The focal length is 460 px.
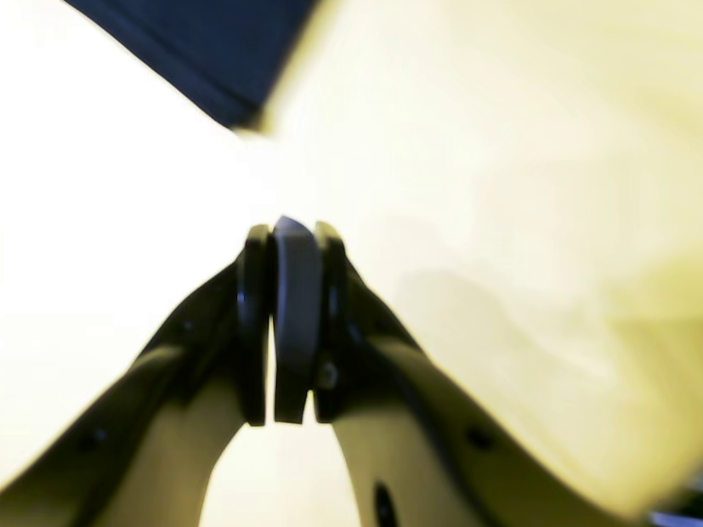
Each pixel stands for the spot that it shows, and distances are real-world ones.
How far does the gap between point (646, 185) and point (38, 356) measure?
0.370m

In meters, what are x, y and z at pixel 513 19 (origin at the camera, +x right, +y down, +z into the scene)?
(0.052, -0.079, 0.160)

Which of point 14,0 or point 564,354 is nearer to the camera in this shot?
point 564,354

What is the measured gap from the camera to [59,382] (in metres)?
0.304

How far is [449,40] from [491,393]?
124 millimetres

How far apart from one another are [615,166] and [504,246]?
0.127 feet

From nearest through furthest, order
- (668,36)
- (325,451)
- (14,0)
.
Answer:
1. (668,36)
2. (325,451)
3. (14,0)

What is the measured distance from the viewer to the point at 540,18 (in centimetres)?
15.7

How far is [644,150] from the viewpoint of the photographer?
14.7 cm

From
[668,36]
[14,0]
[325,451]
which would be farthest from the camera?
[14,0]

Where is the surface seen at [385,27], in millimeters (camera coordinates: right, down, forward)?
(12, -89, 178)

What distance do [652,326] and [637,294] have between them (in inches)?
0.39

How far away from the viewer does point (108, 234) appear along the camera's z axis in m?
0.262

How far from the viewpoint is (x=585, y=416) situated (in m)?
0.158

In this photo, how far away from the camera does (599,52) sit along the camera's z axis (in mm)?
151

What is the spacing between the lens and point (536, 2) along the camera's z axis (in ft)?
0.518

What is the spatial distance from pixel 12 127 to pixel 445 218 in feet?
1.036

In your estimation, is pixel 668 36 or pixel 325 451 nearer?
pixel 668 36

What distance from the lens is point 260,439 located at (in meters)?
0.220

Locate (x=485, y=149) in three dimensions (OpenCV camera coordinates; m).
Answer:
(0.045, -0.039, 0.166)

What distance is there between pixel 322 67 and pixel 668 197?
12.8 centimetres

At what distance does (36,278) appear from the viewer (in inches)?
12.03

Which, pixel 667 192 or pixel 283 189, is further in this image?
pixel 283 189
